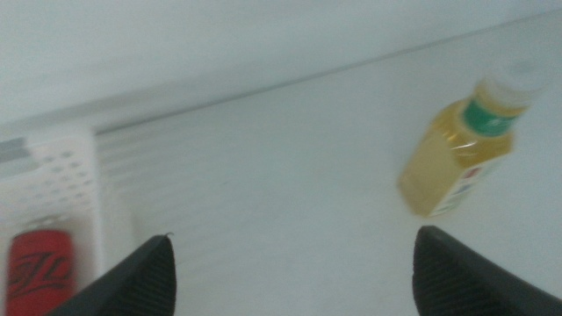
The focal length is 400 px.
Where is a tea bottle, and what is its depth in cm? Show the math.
Position in the image: (461, 154)
Edges: (446, 108), (499, 161)
Size in the image = sqrt((499 - 446)**2 + (161 - 108)**2) = 75 px
Physical size ~ 6.3 cm
Depth = focal length * physical size / size in the image = 400 * 6.3 / 75 = 33.6 cm
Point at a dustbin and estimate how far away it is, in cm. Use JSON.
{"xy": [61, 175], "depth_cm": 35.3}
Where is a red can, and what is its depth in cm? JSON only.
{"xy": [39, 272], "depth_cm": 33.9}
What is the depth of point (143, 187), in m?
0.462
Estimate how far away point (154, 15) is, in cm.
38.7
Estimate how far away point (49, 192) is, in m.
0.369
